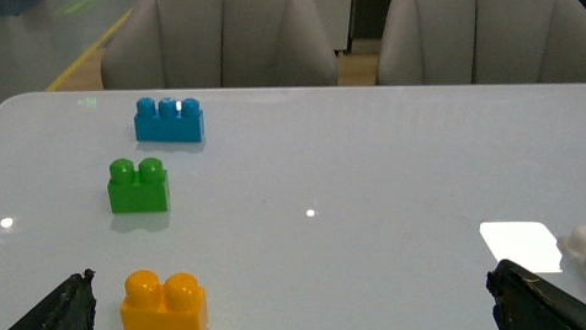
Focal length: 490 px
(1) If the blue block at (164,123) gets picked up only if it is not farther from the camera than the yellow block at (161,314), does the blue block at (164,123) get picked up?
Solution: no
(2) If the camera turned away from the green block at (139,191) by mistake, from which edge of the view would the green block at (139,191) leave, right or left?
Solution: left
